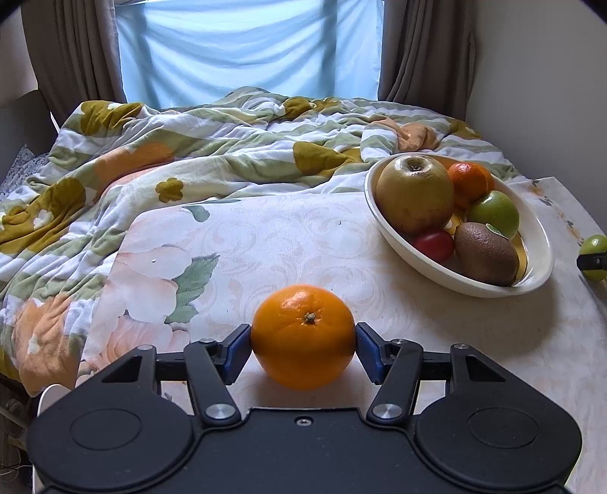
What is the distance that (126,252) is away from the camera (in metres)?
0.23

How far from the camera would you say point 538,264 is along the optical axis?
0.626 feet

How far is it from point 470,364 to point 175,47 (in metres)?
1.54

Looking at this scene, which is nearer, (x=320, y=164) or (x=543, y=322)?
(x=543, y=322)

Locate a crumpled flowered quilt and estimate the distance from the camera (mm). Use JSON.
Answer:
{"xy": [190, 152], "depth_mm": 695}

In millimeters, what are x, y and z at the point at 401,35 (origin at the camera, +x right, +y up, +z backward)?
(448, 1056, -925)

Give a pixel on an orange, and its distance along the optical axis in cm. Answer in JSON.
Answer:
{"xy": [304, 336], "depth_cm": 12.5}

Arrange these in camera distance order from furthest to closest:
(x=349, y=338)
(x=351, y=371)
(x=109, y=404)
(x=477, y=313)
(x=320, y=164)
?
(x=320, y=164) > (x=477, y=313) > (x=351, y=371) > (x=349, y=338) > (x=109, y=404)

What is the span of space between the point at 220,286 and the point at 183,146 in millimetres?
653

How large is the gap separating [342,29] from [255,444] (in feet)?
5.01

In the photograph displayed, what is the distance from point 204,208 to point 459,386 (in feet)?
0.87

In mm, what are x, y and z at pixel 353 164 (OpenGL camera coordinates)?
(104, 216, -574)

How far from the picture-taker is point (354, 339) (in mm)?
135

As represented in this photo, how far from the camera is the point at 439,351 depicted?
169 mm

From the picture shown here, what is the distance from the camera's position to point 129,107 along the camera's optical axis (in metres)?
0.67

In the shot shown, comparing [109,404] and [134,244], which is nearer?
[109,404]

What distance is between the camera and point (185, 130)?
67.8 cm

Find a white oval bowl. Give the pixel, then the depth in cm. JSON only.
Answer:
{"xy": [417, 268], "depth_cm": 19.6}

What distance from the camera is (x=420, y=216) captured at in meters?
0.21

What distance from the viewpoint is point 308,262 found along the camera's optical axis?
221mm
